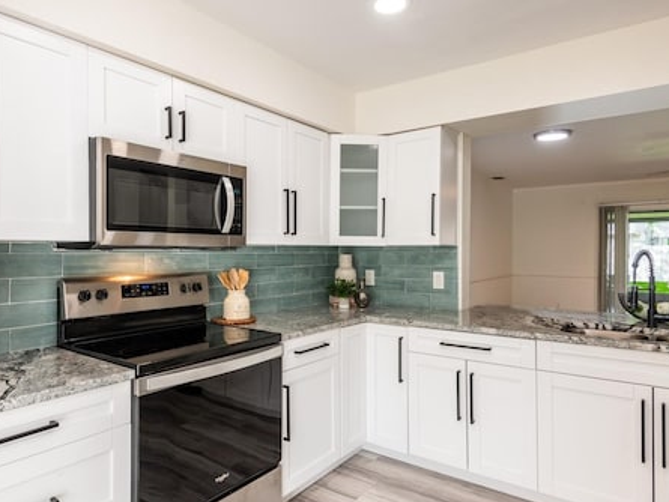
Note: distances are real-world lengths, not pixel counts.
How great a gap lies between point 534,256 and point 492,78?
4.98m

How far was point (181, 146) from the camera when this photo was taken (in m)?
2.11

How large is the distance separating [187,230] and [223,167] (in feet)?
1.27

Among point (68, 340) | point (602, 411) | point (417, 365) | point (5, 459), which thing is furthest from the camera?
point (417, 365)

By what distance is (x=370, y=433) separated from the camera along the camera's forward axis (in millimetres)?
3000

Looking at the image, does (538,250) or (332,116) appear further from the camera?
(538,250)

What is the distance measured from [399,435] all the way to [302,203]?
5.12 feet

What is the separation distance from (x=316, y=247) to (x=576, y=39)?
2016 millimetres

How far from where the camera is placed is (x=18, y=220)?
5.09ft

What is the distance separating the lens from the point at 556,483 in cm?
240

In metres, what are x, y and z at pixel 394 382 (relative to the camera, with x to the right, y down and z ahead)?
(0.37, 0.82, 2.88)

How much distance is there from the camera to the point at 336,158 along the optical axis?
316 cm

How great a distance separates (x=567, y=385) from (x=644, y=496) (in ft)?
1.83

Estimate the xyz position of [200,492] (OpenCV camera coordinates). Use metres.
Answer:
(-0.53, 0.96, 1.79)

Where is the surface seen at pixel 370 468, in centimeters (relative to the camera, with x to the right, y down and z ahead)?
(22, 133, 282)

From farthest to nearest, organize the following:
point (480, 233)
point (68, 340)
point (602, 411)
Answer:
1. point (480, 233)
2. point (602, 411)
3. point (68, 340)

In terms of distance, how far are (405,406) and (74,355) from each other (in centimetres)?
190

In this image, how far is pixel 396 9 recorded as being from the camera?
2194mm

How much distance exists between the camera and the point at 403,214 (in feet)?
10.3

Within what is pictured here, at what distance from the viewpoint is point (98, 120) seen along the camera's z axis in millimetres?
1788

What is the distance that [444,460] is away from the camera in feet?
8.93

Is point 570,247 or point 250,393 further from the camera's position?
point 570,247

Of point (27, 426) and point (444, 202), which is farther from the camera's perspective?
point (444, 202)
